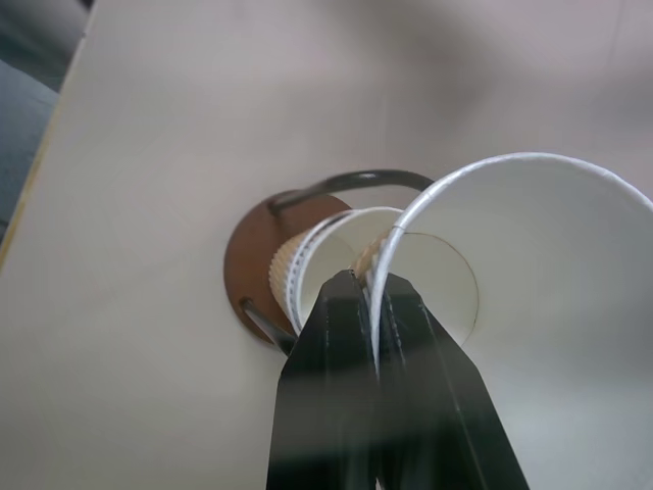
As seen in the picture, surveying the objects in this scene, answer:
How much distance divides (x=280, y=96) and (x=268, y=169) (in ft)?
0.168

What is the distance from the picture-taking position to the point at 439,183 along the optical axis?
7.6 cm

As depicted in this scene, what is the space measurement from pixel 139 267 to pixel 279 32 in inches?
7.09

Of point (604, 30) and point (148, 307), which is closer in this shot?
point (148, 307)

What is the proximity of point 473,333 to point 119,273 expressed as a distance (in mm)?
197

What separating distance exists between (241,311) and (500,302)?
16.2cm

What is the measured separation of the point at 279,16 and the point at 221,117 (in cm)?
8.3

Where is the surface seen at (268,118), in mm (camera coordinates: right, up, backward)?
(-35, 83, -266)

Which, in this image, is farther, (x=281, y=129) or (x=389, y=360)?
(x=281, y=129)

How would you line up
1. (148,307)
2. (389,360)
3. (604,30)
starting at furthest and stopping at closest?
(604,30)
(148,307)
(389,360)

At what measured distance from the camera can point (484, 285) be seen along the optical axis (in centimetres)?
14.4

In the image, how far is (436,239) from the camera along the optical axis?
0.142 m

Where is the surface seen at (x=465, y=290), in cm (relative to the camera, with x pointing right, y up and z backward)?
(5.2, -1.7, -14.5)

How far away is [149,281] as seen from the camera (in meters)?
0.241

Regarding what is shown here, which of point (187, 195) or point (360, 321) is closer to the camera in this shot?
point (360, 321)

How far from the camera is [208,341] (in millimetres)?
250

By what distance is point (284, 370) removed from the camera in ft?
0.207

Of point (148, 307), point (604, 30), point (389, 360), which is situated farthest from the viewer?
point (604, 30)

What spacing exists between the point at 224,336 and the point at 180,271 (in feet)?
0.162

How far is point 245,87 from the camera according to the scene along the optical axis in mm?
262

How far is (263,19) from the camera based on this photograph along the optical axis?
0.269 m

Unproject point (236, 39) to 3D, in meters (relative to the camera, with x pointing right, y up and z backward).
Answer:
(-0.056, 0.135, -0.262)

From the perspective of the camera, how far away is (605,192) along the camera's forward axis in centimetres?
7.7
